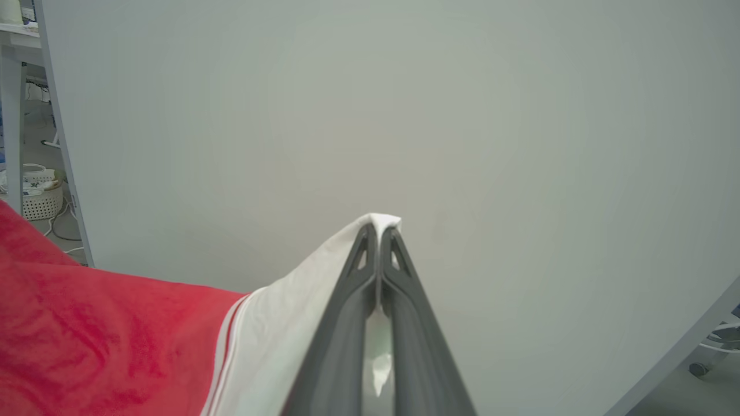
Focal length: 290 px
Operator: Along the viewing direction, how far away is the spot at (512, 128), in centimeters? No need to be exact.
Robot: about 34 cm
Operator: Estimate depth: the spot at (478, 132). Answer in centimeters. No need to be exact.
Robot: about 36 cm
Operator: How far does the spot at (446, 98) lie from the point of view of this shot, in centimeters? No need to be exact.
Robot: about 35 cm
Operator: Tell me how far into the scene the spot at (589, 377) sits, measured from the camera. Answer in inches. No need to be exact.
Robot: about 17 in
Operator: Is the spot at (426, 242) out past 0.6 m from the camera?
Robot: nope
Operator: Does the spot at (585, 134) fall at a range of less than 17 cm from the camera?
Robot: nope
